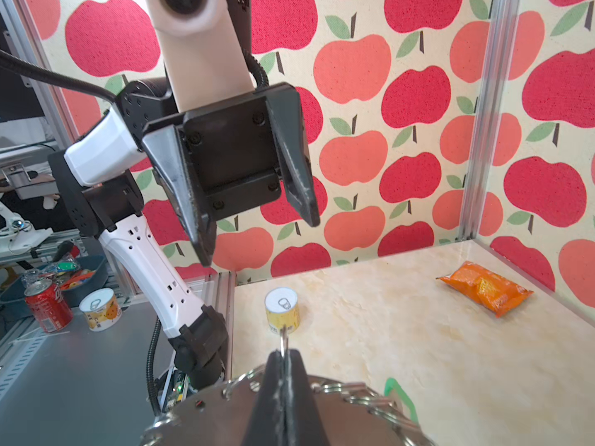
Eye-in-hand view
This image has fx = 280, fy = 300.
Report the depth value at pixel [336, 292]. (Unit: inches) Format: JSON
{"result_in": 28.3}
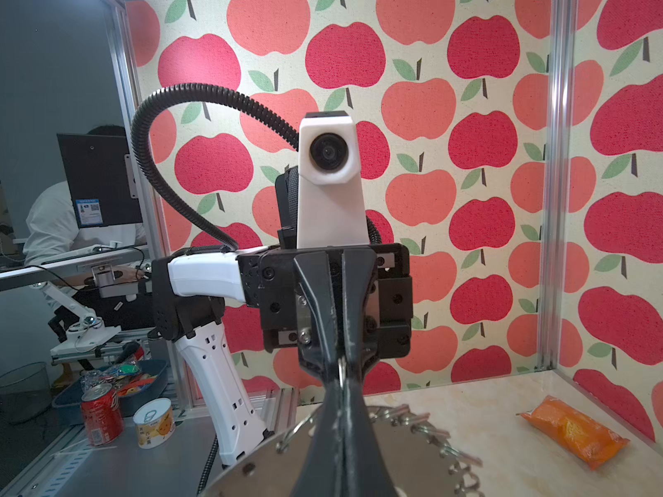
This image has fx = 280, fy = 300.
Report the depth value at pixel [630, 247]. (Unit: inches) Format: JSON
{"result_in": 22.1}
